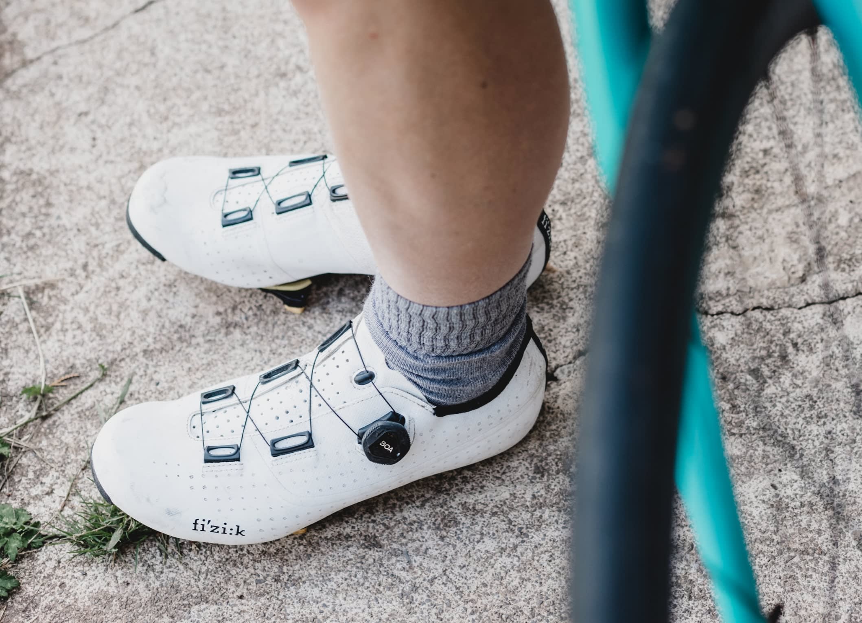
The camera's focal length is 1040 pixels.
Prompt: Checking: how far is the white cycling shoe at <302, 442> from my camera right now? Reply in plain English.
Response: Seen from the camera, the white cycling shoe at <302, 442> lies at a depth of 62.2 cm.

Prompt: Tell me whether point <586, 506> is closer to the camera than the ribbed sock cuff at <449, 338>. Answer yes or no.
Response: Yes.

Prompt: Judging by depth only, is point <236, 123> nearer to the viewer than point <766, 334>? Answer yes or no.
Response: No.

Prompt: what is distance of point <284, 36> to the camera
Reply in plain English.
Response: Looking through the camera, point <284, 36> is about 89.6 cm away.

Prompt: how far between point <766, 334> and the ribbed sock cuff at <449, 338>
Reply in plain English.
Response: The 3D distance between point <766, 334> and the ribbed sock cuff at <449, 338> comes to 25.9 cm.

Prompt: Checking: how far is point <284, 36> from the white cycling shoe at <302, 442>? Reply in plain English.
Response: The segment joining point <284, 36> and the white cycling shoe at <302, 442> has a length of 42.1 cm.

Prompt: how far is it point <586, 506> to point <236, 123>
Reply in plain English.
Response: Taking depth into account, point <586, 506> and point <236, 123> are 59.5 cm apart.

